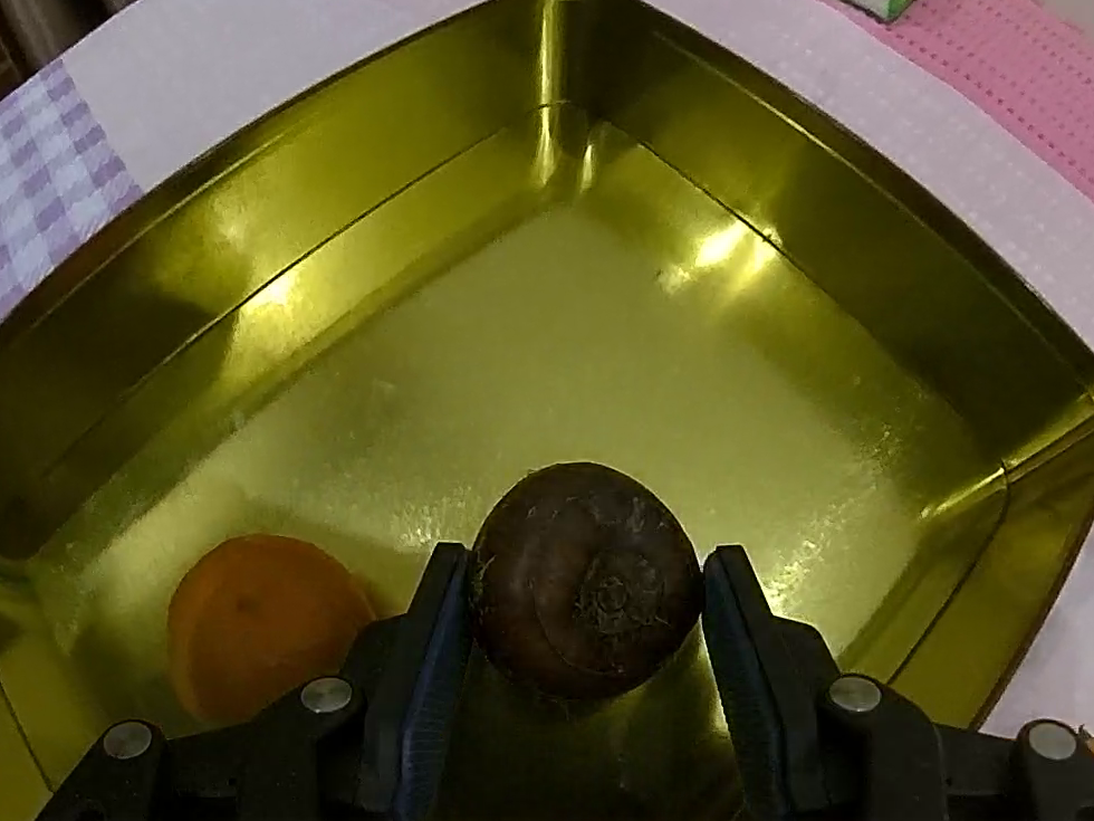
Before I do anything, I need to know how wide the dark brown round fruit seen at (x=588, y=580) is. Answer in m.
Around 0.04m, I'd say.
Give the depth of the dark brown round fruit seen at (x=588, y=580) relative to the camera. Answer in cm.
I'd say 11cm.
